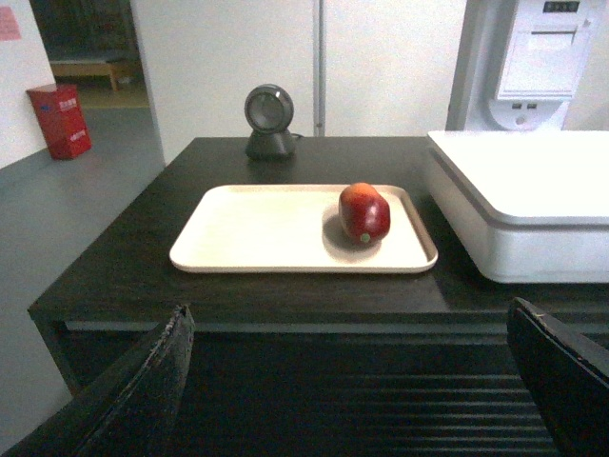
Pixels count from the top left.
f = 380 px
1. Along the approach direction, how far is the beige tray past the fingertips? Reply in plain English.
Approx. 365mm.
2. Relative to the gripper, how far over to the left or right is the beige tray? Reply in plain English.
Roughly 99mm left.
